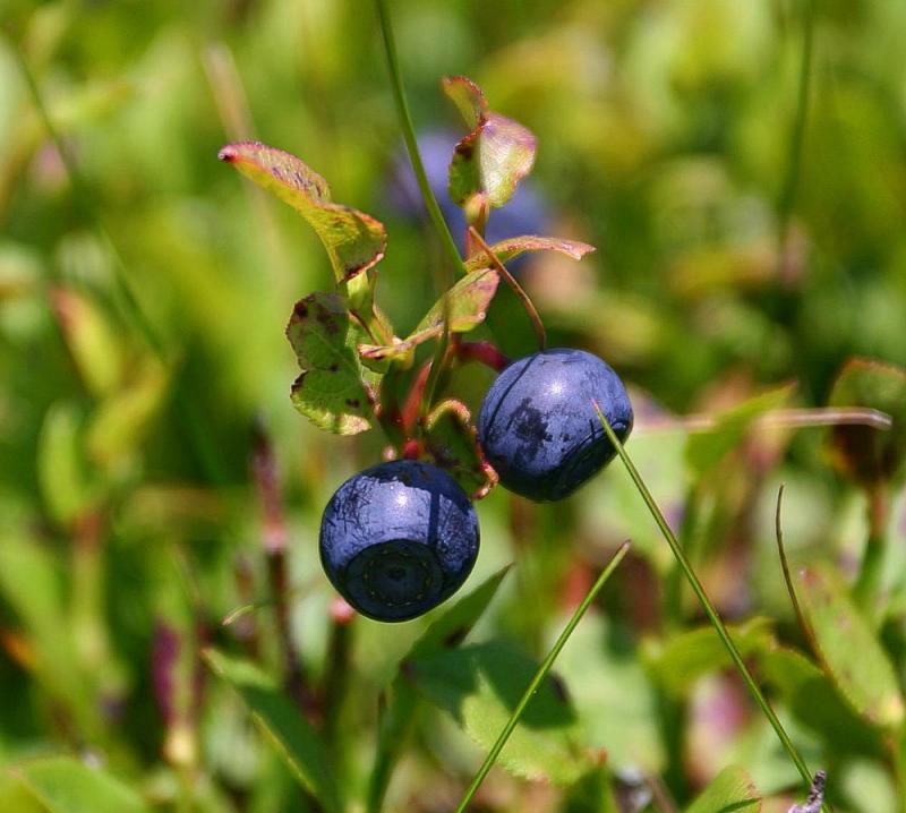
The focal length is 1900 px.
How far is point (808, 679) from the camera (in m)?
0.108
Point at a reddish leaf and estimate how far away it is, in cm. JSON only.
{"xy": [486, 148], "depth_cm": 9.7}
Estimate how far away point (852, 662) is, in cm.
10.5
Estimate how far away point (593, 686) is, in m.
0.124
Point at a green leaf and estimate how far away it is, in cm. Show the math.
Pixel: (493, 704)
Endpoints: (425, 655), (588, 768)
Size in the image = √((588 − 425)² + (768 − 655)²) = 198 px
Real size ≈ 1.1 cm
Distance = focal length × real size / size in the image = 1900 × 1.1 / 198 = 10.6 cm
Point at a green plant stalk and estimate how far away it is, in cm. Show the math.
Pixel: (707, 604)
Endpoints: (595, 407), (809, 784)
Size in the image = √((809 − 595)² + (784 − 407)²) = 434 px
Real size ≈ 2.3 cm
Distance = focal length × real size / size in the image = 1900 × 2.3 / 434 = 10.1 cm
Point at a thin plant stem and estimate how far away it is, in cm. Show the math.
Pixel: (780, 420)
Endpoints: (635, 429), (889, 416)
Size in the image = √((889 − 635)² + (429 − 416)²) = 254 px
Real size ≈ 1.5 cm
Distance = focal length × real size / size in the image = 1900 × 1.5 / 254 = 11.2 cm
